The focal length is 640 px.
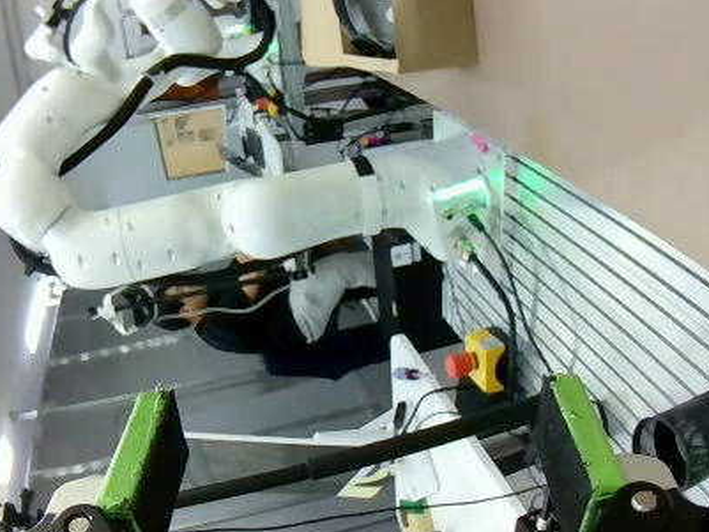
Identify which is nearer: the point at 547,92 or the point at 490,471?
the point at 547,92

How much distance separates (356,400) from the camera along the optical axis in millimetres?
3855

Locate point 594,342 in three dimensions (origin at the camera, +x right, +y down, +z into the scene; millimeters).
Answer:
(297, 95, 760)

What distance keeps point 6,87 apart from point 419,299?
4.113 meters

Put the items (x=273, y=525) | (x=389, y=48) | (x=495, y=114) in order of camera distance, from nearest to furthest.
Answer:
1. (x=495, y=114)
2. (x=389, y=48)
3. (x=273, y=525)

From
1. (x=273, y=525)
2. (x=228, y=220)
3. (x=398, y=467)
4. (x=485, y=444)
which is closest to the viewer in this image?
(x=228, y=220)

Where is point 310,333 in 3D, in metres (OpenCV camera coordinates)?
(-0.201, 0.309, 2.949)

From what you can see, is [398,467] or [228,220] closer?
[228,220]

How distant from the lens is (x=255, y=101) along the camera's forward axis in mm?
2716

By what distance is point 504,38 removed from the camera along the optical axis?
548 millimetres

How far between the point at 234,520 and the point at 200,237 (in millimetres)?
2790

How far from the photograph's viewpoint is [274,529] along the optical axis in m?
3.116

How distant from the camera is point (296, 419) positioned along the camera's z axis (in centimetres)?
378.9

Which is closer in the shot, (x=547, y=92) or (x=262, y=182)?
(x=547, y=92)

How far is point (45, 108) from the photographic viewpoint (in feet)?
2.803

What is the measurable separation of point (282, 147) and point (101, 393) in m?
2.533

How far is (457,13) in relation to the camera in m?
0.582

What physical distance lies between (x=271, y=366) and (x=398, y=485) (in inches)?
70.78

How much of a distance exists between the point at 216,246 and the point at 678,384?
62.2cm

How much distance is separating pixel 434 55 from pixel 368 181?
33.4cm

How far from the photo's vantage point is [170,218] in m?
0.877

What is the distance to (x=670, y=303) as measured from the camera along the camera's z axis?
1.993ft

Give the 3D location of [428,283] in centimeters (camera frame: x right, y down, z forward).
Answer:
(27.9, 6.7, 241.8)
